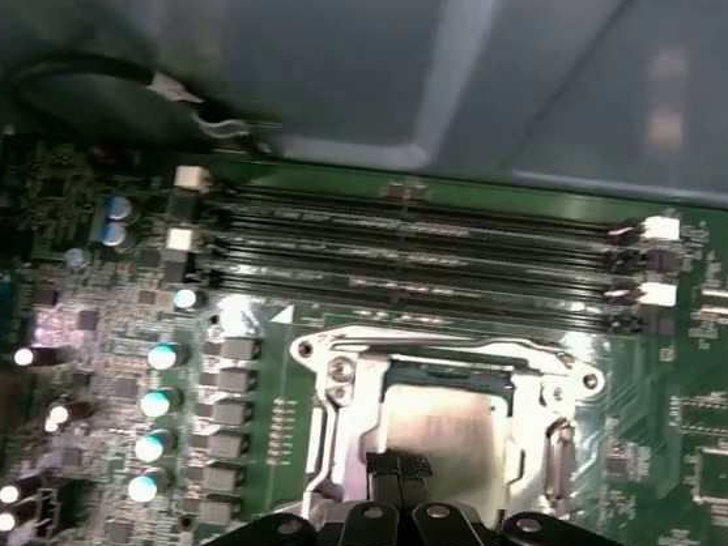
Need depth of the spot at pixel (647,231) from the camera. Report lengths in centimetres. 15.9 cm.
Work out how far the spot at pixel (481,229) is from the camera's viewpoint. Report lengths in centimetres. 17.3 cm.
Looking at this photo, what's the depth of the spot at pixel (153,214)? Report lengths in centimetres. 17.8 cm.
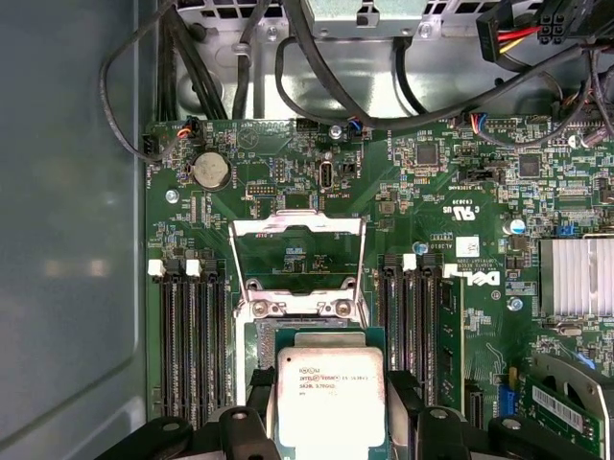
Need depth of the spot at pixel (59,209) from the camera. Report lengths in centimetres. 14.9 cm.
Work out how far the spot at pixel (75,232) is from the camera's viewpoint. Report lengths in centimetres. 16.0 cm.
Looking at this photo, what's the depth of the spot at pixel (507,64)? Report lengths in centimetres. 19.7 cm.
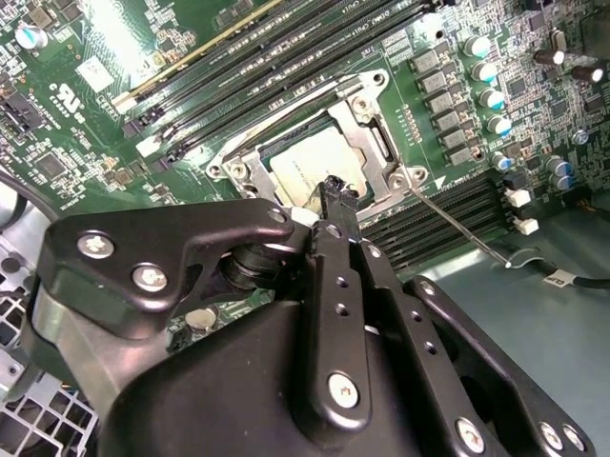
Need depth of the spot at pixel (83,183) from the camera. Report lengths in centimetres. 20.1 cm.
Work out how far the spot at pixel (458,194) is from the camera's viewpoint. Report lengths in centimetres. 20.7 cm.
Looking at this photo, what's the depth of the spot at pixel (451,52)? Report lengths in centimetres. 17.3 cm.
